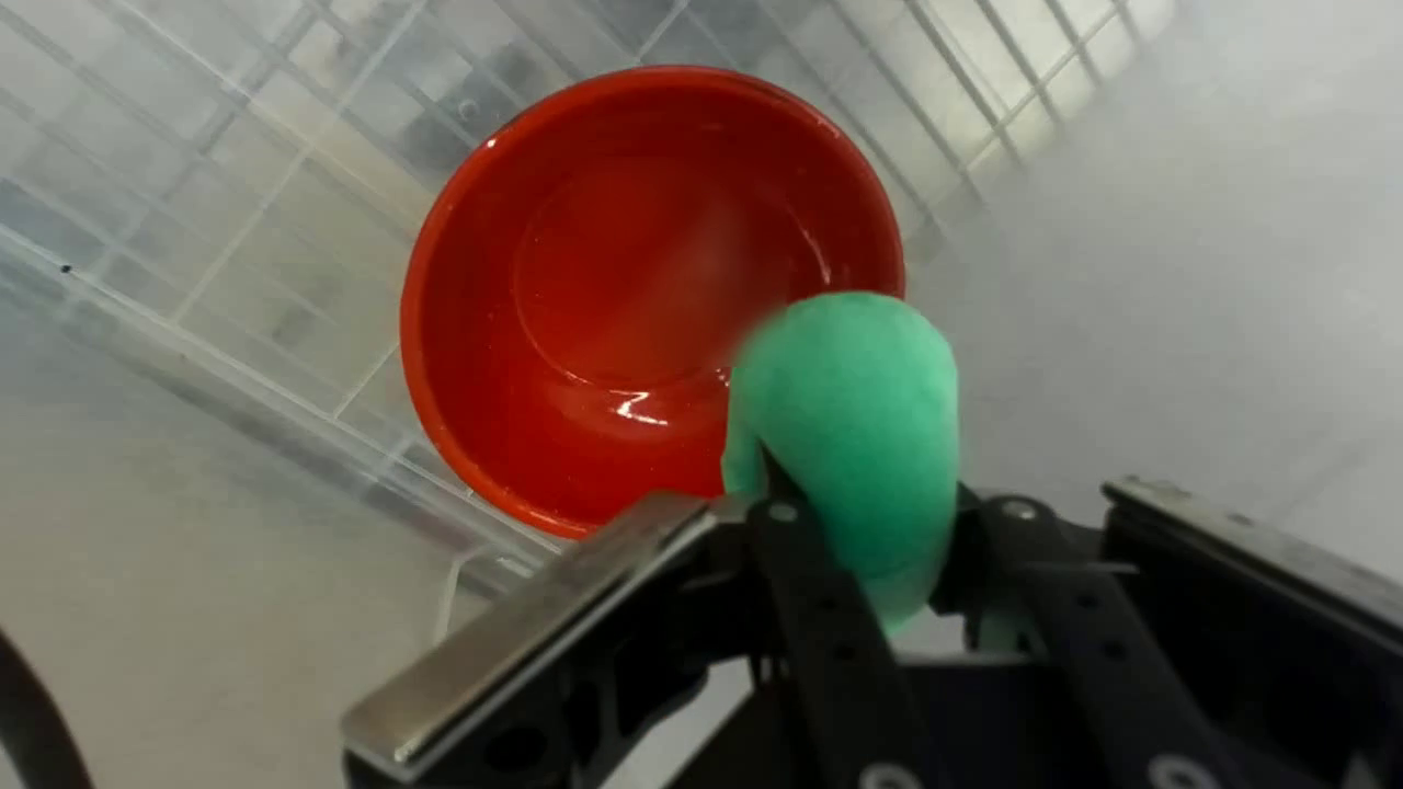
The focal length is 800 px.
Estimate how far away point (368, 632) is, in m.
0.335
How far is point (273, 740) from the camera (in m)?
0.345
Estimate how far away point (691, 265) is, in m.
0.295
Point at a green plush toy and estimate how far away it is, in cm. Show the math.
Pixel: (845, 381)
Edge pixels: (727, 443), (957, 469)
Apparent size = √((957 - 727)² + (469 - 443)²) = 231 px
Physical size ≈ 4.2 cm
Distance from the camera = focal length × physical size / apparent size = 800 × 4.2 / 231 = 14.5 cm
